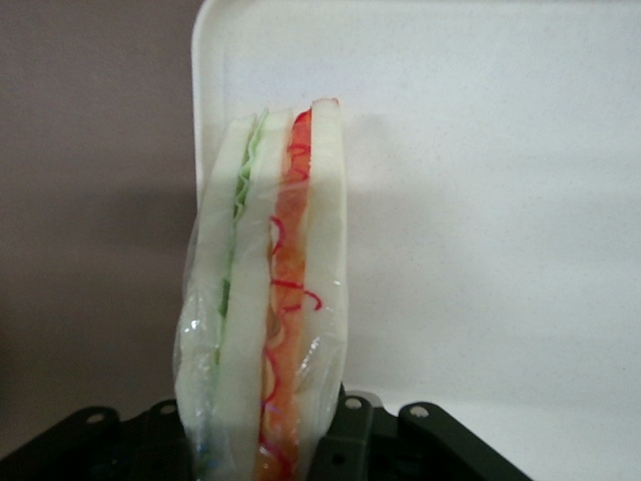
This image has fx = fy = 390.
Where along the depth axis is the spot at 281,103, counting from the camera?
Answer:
18.0 cm
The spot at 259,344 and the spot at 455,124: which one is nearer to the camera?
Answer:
the spot at 259,344
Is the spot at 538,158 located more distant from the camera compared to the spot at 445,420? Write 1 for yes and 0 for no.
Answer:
1
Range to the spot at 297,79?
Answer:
17.6 cm
